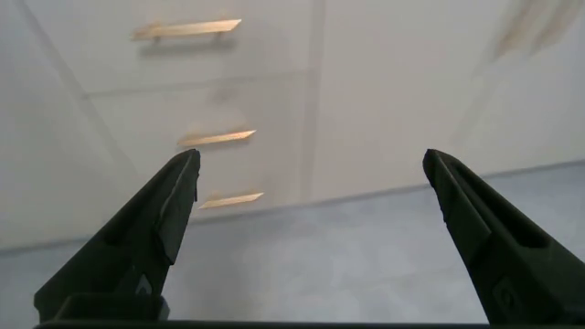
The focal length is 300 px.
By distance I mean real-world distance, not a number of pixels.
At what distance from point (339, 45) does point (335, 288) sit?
0.667 meters

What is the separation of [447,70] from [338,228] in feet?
1.823

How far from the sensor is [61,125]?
0.546 metres

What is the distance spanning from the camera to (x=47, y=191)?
2.218ft

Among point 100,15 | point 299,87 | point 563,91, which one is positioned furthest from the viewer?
point 563,91

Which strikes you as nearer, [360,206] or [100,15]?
[100,15]

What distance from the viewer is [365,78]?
0.624 m

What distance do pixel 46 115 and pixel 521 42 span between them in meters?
0.955

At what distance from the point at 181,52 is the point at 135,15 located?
3.23 inches

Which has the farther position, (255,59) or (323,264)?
(323,264)

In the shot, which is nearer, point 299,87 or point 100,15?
point 100,15

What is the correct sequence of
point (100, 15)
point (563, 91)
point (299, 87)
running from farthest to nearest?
point (563, 91) > point (299, 87) > point (100, 15)

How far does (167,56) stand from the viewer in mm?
490

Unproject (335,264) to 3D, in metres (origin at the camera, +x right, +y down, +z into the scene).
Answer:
(0.137, 0.308, 0.906)

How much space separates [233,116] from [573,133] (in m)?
1.149

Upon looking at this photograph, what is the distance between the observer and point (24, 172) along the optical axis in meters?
0.618

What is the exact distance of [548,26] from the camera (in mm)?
618

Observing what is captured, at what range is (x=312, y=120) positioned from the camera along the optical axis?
0.682 meters

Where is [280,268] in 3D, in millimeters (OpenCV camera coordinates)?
(-30, 316, 900)

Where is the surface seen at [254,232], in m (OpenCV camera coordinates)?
(-0.115, 0.223, 0.964)

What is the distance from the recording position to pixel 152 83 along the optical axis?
0.521 m

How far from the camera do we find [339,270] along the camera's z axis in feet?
2.942

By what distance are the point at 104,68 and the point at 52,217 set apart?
1.673 ft
